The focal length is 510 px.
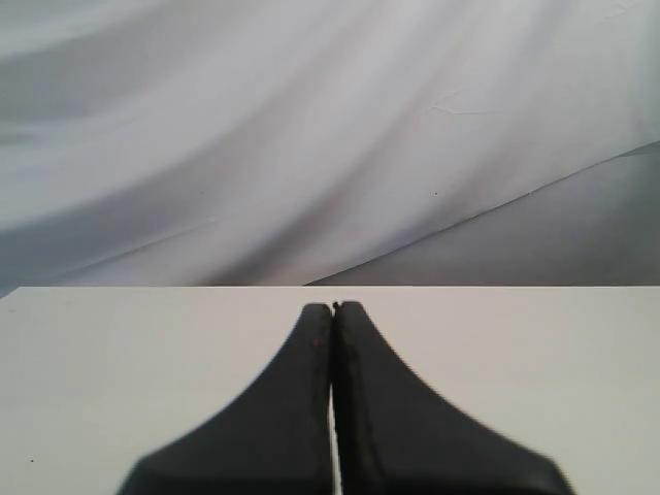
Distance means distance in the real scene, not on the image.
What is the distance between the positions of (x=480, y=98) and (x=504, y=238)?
0.897ft

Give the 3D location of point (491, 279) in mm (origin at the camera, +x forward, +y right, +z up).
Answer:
(1011, 324, -110)

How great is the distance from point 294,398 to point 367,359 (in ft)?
0.061

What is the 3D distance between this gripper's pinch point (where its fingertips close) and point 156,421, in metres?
0.396

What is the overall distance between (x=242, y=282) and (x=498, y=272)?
0.502 metres

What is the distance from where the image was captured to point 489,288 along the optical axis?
0.701 meters

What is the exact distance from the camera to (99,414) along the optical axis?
0.466m

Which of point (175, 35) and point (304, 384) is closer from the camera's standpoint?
point (304, 384)

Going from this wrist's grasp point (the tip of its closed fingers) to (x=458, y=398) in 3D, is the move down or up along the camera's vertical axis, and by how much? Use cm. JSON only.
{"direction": "down", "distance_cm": 13.0}

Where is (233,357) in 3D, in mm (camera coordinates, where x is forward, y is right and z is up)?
(549, -102, -143)

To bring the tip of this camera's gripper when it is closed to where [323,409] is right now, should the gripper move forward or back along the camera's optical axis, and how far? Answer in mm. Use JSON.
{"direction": "back", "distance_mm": 47}

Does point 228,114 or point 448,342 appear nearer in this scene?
point 448,342

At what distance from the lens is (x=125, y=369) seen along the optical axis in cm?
53.3

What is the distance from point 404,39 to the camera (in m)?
0.855

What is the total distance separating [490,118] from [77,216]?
759 mm

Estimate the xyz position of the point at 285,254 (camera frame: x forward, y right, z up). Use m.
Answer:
(0.963, -0.082, -0.056)

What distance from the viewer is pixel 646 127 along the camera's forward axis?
0.929 meters

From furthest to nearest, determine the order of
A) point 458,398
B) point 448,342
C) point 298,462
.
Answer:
point 448,342 > point 458,398 > point 298,462

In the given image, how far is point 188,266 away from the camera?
96.3 cm

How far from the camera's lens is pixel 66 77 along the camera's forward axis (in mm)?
859

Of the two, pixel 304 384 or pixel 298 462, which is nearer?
pixel 298 462

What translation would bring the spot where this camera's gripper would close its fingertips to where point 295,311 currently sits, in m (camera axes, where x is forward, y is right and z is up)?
(0.526, -0.043, -0.079)

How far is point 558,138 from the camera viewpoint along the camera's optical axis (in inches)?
36.54

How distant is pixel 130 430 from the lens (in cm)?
44.4

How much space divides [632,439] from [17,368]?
23.20 inches

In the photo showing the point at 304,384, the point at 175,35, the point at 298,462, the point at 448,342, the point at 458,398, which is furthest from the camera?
the point at 175,35

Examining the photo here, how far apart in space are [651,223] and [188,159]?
0.876m
